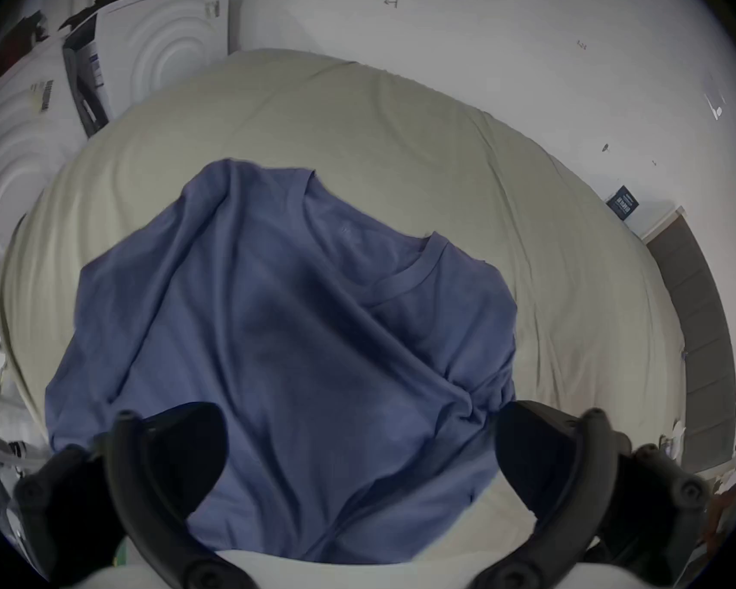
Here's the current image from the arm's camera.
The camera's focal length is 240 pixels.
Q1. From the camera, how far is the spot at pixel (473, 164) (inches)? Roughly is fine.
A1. 14 in

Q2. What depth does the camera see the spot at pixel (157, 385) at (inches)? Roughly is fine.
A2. 5 in

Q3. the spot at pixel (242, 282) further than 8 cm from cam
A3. yes

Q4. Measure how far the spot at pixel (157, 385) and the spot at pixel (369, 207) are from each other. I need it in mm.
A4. 252 mm

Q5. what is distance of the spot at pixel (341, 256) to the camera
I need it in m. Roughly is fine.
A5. 0.21 m

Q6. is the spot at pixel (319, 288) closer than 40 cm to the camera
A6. yes

